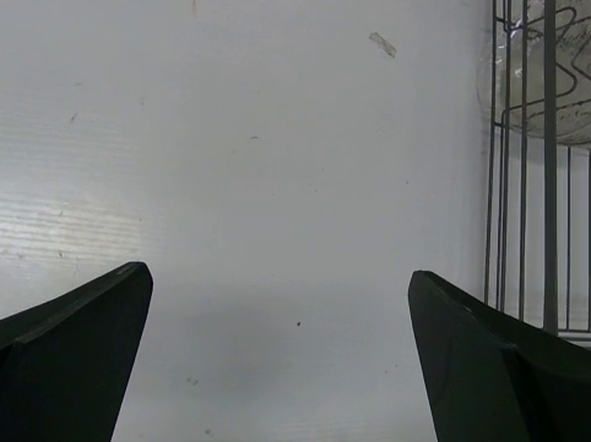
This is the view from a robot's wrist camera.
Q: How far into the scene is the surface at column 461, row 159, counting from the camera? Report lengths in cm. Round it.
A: ~46 centimetres
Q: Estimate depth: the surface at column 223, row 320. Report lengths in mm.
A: ~370 millimetres
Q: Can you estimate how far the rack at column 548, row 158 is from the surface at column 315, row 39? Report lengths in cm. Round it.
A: ~22 centimetres
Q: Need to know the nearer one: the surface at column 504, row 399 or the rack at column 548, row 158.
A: The surface at column 504, row 399
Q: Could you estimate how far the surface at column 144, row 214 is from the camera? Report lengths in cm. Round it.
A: ~36 centimetres
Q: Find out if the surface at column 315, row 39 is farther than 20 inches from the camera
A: No
